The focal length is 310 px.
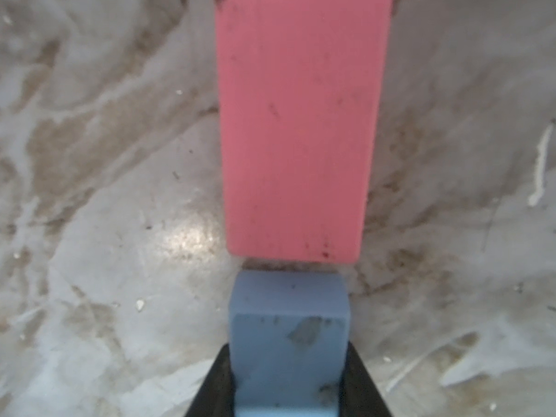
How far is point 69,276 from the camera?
0.308ft

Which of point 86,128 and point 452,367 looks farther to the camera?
point 452,367

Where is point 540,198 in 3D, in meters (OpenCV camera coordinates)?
(0.063, -0.002, 0.072)

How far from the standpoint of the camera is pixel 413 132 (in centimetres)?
6.8

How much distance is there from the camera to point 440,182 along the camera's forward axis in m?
0.07

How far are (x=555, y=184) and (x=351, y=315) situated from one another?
0.06 meters

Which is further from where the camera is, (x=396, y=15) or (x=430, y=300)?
(x=430, y=300)

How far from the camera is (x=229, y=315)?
7.5 centimetres

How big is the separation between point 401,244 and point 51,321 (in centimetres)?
10.8

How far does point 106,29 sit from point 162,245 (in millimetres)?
50

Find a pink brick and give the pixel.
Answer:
(297, 100)

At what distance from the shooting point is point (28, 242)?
90 mm

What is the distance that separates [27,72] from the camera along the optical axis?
0.07 meters

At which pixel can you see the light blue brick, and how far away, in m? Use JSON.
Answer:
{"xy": [289, 340], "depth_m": 0.076}

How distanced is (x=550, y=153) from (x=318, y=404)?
0.258ft

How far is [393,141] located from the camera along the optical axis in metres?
0.07

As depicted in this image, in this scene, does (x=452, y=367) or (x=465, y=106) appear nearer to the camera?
(x=465, y=106)

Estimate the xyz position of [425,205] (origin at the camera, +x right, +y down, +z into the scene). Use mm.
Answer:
(36, -1, 76)

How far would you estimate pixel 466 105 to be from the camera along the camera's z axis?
6.5cm
